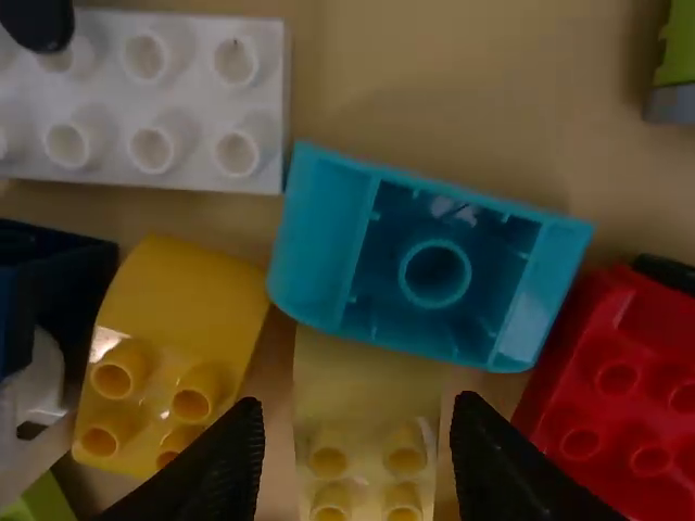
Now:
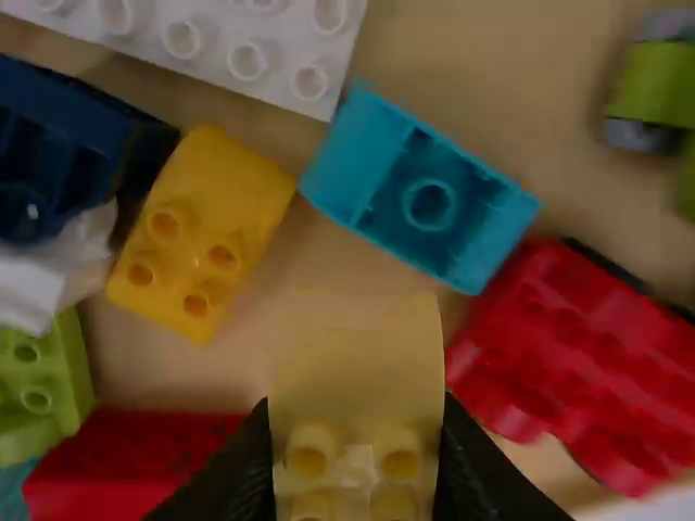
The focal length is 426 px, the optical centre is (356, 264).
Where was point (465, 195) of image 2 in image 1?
[481, 246]
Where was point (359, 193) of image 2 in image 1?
[336, 282]
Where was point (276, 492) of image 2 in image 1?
on the gripper
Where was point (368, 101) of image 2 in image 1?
[315, 160]
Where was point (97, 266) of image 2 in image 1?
[41, 444]
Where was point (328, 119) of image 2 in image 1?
[278, 191]
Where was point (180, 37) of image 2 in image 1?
[67, 143]
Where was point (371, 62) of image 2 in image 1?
[317, 101]
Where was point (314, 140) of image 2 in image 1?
[273, 215]
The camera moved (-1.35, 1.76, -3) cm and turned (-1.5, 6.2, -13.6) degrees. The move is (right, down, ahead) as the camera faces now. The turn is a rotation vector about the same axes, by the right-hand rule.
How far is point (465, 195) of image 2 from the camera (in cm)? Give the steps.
In image 1: (481, 246)
Lens distortion: small
Without the rotation = (481, 246) rotated by (1.5, -6.2, 13.6) degrees = (435, 259)
Parallax in y = 259 - 195 = 64 px
Pixels from centre = 259 - 264 = -5 px
Depth = (focal length * move down - pixels from centre * move ahead) / parallax = (426 * 1.76 - (-5) * (-3)) / 64 = (749.76 - 15) / 64 = 734.76 / 64 = 11.5 cm
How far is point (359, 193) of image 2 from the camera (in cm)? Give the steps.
In image 1: (336, 282)
Lens distortion: small
Without the rotation = (336, 282) rotated by (1.5, -6.2, 13.6) degrees = (287, 260)
Parallax in x = 287 - 359 = -72 px
Pixels from centre = 287 - 356 = -69 px
Depth = (focal length * move right - pixels from centre * move ahead) / parallax = (426 * (-1.35) - (-69) * (-3)) / (-72) = (-575.1 - 207) / (-72) = -782.1 / (-72) = 10.9 cm
